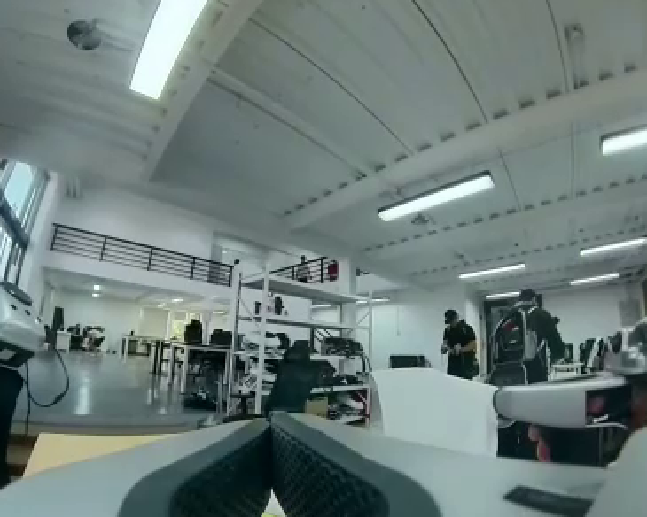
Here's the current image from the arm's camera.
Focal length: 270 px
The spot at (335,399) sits 3.18 m from the camera.
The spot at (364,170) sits 2.60 m from the camera.
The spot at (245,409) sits 1.96 m from the camera.
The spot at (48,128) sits 1.52 m from the camera.
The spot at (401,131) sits 2.17 m from the camera.
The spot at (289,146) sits 2.31 m from the camera.
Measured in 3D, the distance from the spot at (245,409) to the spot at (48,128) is 3.11 m.
